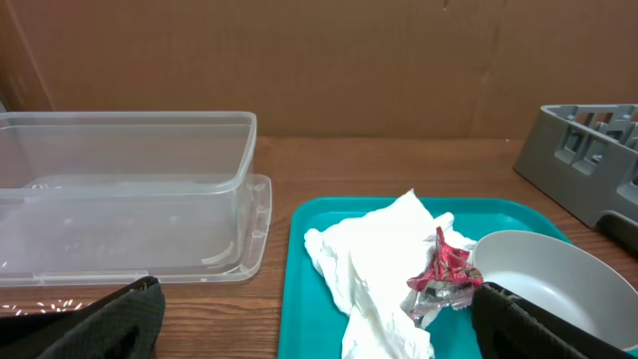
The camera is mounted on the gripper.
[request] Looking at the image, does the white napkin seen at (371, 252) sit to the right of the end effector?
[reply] yep
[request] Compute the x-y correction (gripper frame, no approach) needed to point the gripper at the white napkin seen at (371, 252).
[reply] 4.9 cm right / 12.8 cm down
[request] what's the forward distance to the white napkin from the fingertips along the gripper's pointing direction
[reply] 18.0 cm
